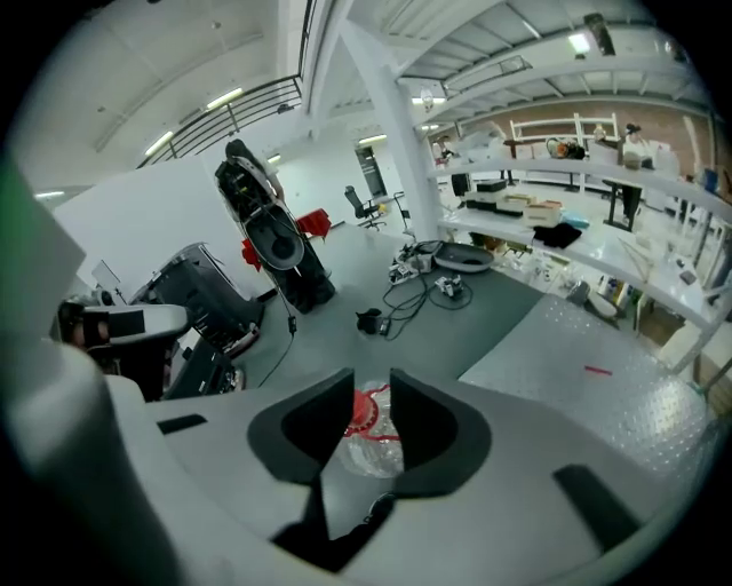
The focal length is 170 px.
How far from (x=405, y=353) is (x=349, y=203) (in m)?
4.834

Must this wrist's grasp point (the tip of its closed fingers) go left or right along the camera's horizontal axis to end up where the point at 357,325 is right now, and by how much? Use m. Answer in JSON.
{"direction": "left", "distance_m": 0.064}

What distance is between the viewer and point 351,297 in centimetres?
150.8

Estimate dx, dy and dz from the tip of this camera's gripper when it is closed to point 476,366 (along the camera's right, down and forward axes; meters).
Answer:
(0.377, 0.216, 0.398)

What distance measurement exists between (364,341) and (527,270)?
1325mm

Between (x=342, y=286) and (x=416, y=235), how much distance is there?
0.912 m

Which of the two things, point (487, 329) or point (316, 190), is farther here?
point (316, 190)

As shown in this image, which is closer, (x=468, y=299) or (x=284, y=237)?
(x=468, y=299)

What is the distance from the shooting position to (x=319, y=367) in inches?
39.18

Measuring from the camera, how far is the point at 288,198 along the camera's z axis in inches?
157.67

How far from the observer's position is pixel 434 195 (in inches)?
53.15

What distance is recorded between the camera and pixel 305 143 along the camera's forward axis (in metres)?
3.623

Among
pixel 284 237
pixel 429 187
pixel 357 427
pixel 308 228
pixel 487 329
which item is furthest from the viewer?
pixel 308 228

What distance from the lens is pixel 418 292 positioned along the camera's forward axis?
48.20 inches

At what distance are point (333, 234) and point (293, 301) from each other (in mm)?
2990

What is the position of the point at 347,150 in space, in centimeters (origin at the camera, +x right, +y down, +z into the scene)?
(-59.6, -391.6, 414.7)

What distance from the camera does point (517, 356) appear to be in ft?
1.518

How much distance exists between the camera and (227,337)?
4.384 ft

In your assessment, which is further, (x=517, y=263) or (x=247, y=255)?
(x=247, y=255)

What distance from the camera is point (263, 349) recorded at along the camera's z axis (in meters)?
1.323

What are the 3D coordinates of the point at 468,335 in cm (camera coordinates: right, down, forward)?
(51.8, 24.8, 80.4)

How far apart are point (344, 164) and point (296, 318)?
4670mm

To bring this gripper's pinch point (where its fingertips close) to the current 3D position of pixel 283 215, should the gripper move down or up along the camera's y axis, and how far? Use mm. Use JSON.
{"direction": "up", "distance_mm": 561}

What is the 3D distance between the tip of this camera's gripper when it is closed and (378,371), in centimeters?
84.0

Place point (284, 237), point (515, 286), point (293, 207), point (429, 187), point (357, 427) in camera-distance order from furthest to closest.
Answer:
point (293, 207) → point (429, 187) → point (284, 237) → point (515, 286) → point (357, 427)

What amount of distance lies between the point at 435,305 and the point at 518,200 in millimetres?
1020

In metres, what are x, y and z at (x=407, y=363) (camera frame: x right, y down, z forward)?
(0.201, 0.383, 0.825)
